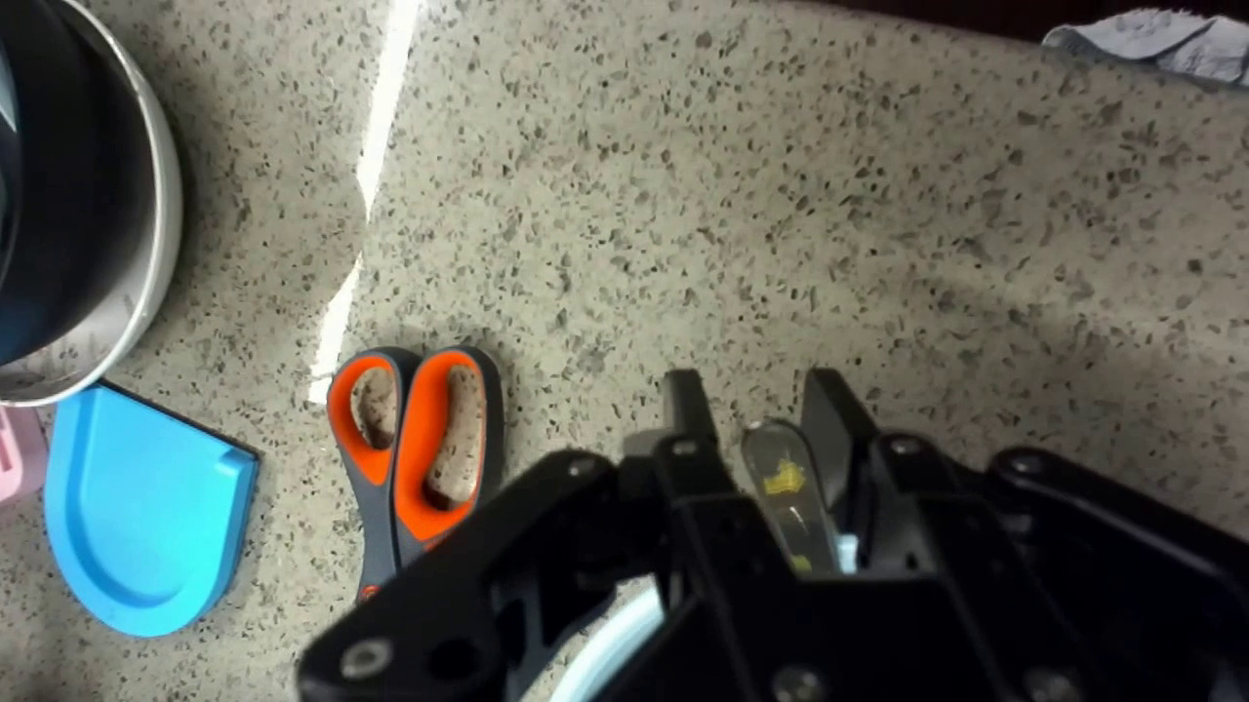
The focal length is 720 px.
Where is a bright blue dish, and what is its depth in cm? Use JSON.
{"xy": [147, 518], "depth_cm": 32.5}
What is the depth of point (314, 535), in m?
0.303
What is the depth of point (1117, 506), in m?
0.110
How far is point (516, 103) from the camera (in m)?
0.261
